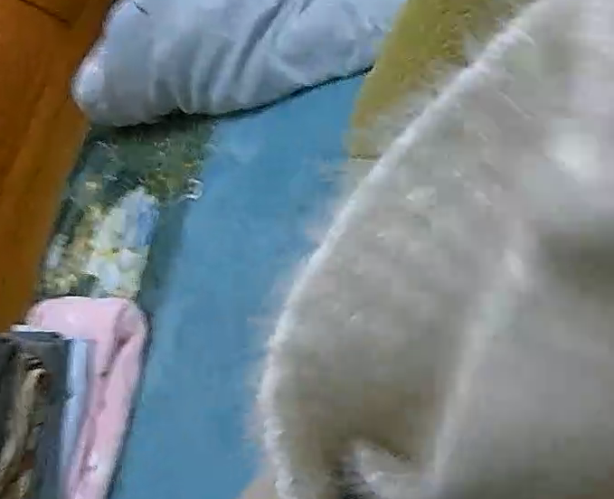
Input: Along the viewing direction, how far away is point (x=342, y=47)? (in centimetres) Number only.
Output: 46.6
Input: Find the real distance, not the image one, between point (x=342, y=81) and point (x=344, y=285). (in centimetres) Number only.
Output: 40.8
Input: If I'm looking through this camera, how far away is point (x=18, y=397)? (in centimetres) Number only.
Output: 50.7
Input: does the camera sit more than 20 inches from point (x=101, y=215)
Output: Yes
